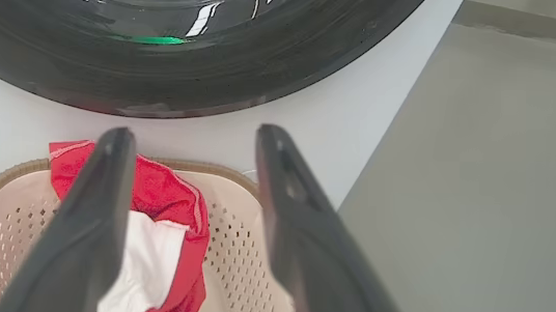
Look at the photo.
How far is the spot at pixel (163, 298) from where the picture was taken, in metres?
0.426 m.
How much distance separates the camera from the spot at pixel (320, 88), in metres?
0.498 m.
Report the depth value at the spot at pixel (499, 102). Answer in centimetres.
109.5 cm.
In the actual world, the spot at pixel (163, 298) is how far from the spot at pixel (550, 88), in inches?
42.0 in.
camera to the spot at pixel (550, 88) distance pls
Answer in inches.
47.2 in.
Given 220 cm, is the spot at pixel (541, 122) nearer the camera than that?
Yes.
